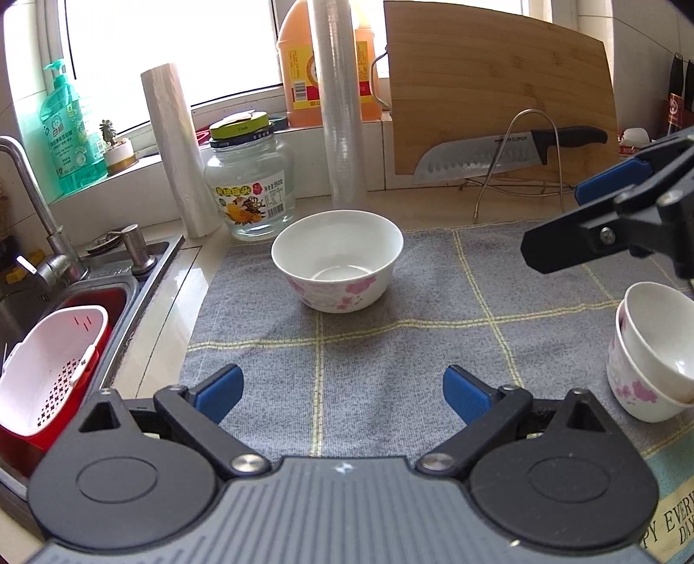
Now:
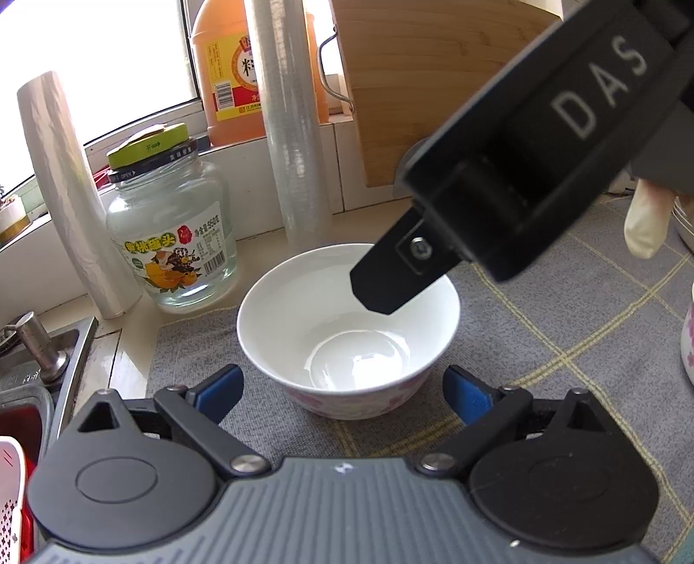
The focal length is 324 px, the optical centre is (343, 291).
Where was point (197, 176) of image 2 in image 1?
[272, 151]
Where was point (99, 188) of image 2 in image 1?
[200, 144]
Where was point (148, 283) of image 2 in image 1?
[228, 216]
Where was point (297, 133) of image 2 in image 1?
[344, 130]
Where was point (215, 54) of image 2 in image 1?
[294, 58]
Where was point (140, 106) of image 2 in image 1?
[237, 83]
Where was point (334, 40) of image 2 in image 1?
[385, 57]
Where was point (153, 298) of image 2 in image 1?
[229, 228]
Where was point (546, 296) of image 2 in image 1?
[504, 278]
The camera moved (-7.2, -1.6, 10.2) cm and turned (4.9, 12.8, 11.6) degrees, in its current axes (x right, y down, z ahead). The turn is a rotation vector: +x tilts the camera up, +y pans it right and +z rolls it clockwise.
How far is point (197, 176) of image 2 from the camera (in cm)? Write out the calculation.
In image 1: (272, 151)
Lens distortion: too large to triangulate
Estimated depth ≈ 22.8 cm
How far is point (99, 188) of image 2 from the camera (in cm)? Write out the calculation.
In image 1: (200, 144)
Lens distortion: too large to triangulate
Estimated depth ≈ 28.7 cm
